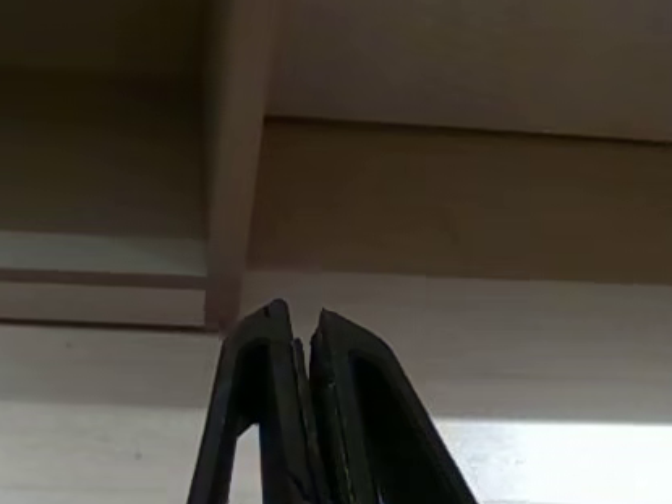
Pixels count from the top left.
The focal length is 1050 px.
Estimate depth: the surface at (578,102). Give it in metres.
1.66 meters.
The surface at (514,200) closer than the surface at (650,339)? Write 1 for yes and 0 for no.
0
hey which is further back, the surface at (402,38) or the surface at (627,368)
The surface at (402,38).
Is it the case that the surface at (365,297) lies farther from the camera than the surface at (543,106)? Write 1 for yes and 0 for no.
0
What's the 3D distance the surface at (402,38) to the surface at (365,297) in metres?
0.48 meters.
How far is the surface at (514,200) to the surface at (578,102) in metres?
0.25 meters.
